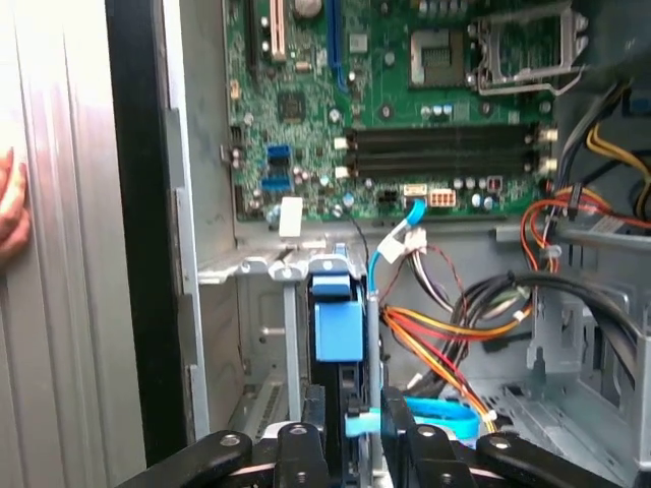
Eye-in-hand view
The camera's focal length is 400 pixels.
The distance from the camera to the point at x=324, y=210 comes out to 0.31 m.
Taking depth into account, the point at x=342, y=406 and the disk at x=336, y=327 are 0.04 m apart.
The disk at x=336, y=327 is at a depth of 0.18 m.
